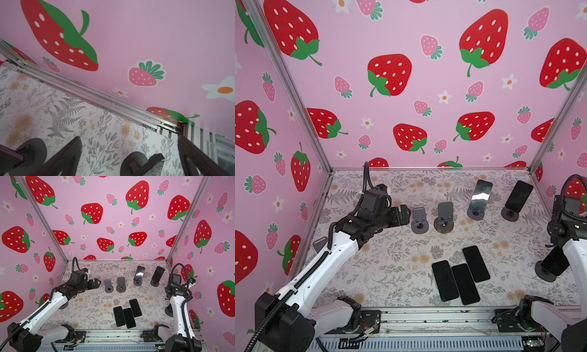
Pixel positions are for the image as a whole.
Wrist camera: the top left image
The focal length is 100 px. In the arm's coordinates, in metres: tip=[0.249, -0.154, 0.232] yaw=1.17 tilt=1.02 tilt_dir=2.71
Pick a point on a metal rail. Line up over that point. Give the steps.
Metal rail: pixel (97, 97)
Where the gripper would land: (124, 147)
Gap right in the picture ≈ -0.103 m
Gap up in the picture ≈ 0.151 m
Picture right, in the arm's axes = (cos(yaw), sin(yaw)) = (cos(1.17), sin(1.17)) = (0.390, 0.921)
Picture up, in the arm's axes = (-sin(yaw), cos(yaw)) = (-0.921, 0.390)
Move = gap right · picture right + gap up · picture up = -0.103 · (0.390, 0.921) + 0.151 · (-0.921, 0.390) = (-0.179, -0.036) m
Goal = tip + move = (0.249, -0.154) + (-0.179, -0.036) = (0.070, -0.190) m
Length of the move = √((-0.179)² + (-0.036)²) = 0.183 m
Lined up before moving (within 0.02 m)? 0.183 ≥ 0.02, so no
